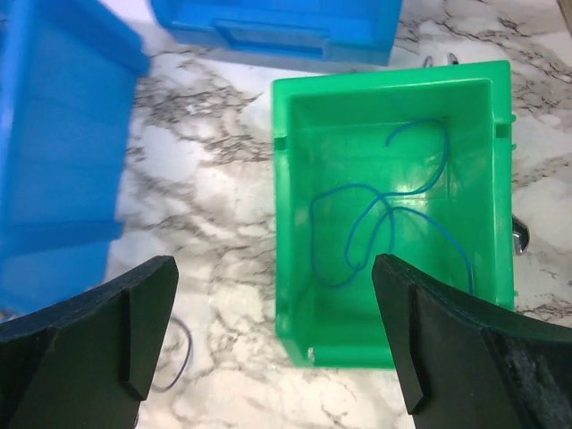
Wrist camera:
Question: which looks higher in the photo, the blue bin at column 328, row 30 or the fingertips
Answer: The blue bin at column 328, row 30.

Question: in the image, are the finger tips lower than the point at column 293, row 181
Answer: Yes.

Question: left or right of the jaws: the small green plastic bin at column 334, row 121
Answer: Right.

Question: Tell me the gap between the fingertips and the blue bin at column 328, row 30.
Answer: 0.145 m.

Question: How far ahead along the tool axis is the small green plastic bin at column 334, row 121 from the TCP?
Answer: 0.127 m.

